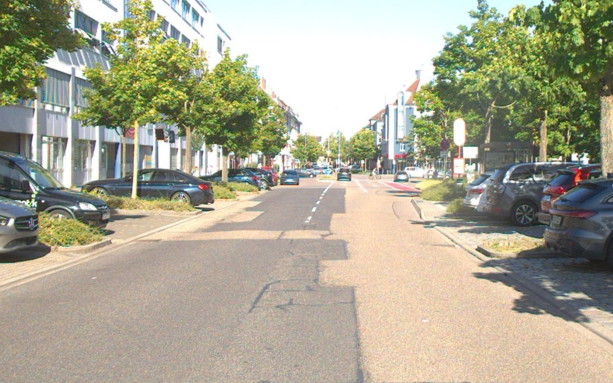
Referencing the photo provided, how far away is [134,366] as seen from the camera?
6.34 metres

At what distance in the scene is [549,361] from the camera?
6609 millimetres

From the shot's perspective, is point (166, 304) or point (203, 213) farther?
point (203, 213)

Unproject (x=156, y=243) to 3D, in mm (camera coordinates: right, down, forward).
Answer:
(-2989, 1000, 16574)

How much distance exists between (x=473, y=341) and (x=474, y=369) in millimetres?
1036

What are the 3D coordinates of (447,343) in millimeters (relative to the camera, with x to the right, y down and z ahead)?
(1236, 1270, 7089)

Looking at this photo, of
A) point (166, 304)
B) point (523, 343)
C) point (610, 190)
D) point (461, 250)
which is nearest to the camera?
point (523, 343)

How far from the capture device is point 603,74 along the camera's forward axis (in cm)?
1437

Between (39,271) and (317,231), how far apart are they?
26.6 feet

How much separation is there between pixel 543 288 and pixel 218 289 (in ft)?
13.8

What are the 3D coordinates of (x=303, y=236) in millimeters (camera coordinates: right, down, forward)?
(-50, 933, 17800)

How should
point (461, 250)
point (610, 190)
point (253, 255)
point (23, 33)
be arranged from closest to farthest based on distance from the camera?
point (610, 190) < point (253, 255) < point (461, 250) < point (23, 33)

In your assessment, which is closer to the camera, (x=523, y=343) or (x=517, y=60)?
(x=523, y=343)

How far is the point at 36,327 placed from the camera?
796cm

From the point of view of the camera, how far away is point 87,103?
167 ft

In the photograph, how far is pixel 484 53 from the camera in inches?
1406

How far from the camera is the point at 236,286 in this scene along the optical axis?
10.4 meters

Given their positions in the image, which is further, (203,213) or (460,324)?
(203,213)

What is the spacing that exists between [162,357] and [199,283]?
404 centimetres

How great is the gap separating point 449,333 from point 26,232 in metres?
8.12

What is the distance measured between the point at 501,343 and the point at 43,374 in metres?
3.78

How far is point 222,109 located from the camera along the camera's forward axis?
3864 cm

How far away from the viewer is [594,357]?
6.85 m
